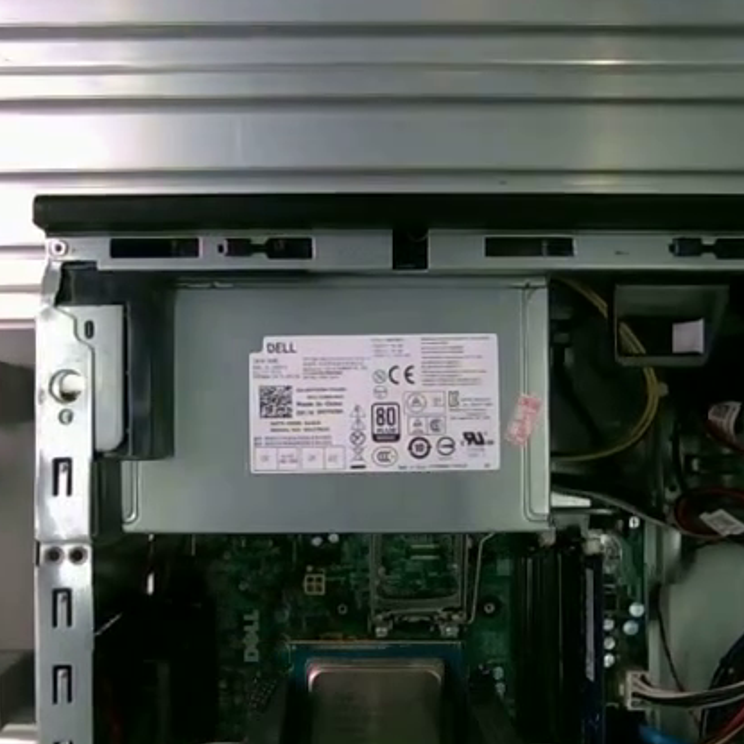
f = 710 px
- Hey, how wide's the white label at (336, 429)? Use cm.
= 4.2
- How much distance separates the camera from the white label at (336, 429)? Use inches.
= 8.7
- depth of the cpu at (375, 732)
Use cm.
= 15.1
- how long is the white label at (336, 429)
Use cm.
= 7.8
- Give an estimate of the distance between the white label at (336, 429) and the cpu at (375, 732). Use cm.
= 9.6
